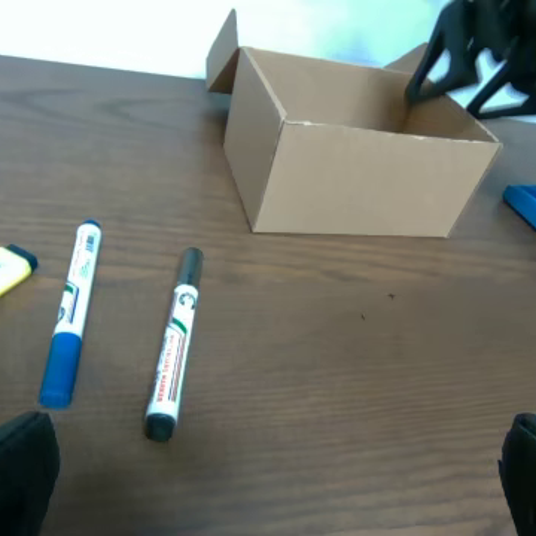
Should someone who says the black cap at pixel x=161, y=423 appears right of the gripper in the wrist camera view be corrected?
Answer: Yes
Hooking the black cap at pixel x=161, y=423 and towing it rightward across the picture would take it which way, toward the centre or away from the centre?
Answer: Toward the centre
